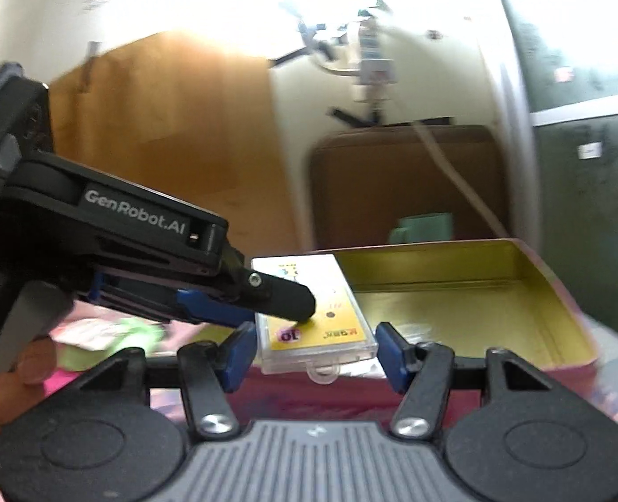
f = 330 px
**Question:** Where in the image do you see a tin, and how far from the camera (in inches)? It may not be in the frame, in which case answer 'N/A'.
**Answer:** x=463, y=285, 16.7 inches

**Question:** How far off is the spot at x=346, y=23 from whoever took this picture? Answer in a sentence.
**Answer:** The range from the camera to the spot at x=346, y=23 is 18.2 inches.

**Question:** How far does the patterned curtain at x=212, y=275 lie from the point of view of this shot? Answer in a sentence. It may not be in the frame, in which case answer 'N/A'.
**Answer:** N/A

